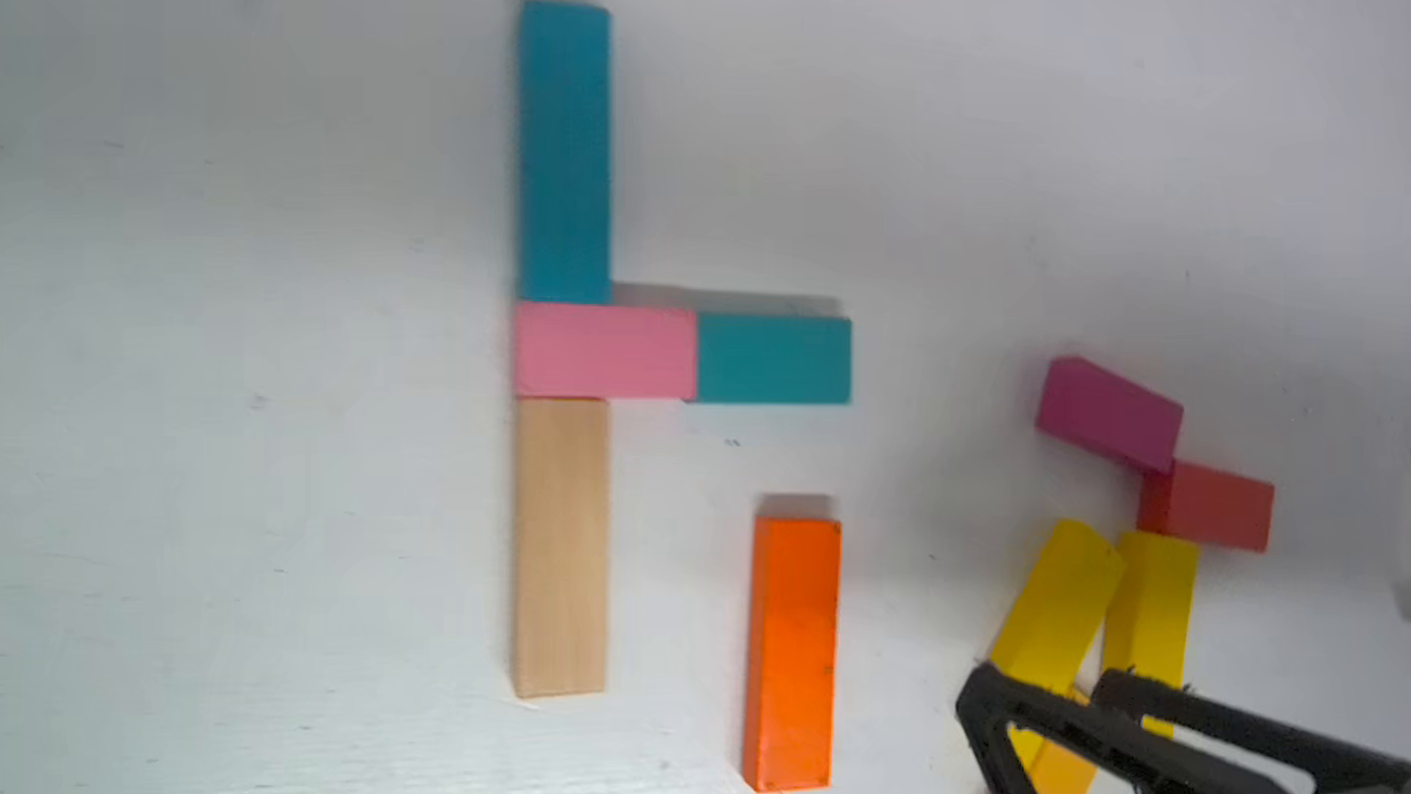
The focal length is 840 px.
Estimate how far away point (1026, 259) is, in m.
0.343
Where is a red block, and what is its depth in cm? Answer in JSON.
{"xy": [1212, 507], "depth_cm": 35.6}
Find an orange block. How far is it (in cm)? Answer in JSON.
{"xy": [796, 554], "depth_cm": 29.6}
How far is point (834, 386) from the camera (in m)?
0.299
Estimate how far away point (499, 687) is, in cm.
27.7
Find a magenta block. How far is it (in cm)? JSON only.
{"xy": [1096, 413], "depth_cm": 33.7}
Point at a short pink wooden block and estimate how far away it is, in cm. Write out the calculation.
Location: (588, 350)
Endpoints: (514, 348), (697, 355)
Apparent size = sqrt((697 - 514)**2 + (355 - 348)**2) = 183 px
True size ~ 6.0 cm
Distance = focal length * true size / apparent size = 840 * 6.0 / 183 = 27.5 cm
